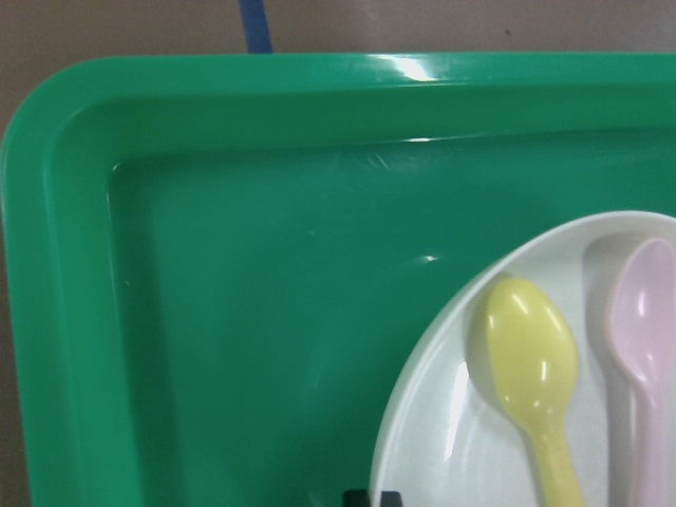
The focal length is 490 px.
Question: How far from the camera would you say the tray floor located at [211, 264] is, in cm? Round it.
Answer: 18 cm

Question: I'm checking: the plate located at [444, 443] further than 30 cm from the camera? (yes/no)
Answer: no

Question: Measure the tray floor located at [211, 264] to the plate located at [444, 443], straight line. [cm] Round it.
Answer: 10 cm

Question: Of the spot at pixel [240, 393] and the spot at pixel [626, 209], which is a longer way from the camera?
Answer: the spot at pixel [626, 209]

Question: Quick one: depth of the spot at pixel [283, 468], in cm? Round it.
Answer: 18 cm

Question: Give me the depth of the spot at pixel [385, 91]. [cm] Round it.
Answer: 17 cm

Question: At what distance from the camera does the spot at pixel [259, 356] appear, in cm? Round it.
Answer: 18 cm

